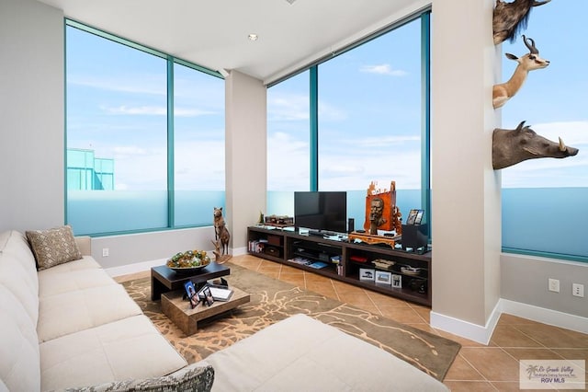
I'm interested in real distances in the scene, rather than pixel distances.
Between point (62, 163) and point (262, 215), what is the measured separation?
292 cm

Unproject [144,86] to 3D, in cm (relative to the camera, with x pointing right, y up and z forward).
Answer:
(-230, 168, 403)

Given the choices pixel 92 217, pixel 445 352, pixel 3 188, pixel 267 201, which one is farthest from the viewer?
pixel 267 201

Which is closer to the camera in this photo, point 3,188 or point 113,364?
point 113,364

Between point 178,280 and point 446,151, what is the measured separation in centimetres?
252

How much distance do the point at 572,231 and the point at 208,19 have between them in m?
4.42

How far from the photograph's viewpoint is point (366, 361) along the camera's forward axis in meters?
1.14

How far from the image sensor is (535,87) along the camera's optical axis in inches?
95.4

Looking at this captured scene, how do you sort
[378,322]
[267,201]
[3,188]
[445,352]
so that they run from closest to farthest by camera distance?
[445,352] → [378,322] → [3,188] → [267,201]

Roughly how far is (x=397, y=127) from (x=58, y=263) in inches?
158

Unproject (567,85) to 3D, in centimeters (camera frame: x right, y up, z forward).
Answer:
(240, 97, 230)

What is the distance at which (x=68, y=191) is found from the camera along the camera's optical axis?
337 centimetres

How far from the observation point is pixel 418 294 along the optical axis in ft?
8.87

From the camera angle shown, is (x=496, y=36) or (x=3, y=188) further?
(x=3, y=188)

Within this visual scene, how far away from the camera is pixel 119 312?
1.65 m

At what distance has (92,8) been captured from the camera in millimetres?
3111

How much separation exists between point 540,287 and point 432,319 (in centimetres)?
101

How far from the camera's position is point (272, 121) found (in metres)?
5.05

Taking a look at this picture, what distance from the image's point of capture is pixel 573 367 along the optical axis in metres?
1.72

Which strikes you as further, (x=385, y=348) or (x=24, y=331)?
(x=385, y=348)

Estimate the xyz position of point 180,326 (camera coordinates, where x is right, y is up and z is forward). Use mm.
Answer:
(-920, -1054, 2121)

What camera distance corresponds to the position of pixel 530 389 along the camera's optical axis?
153 centimetres

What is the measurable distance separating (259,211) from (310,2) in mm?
3325
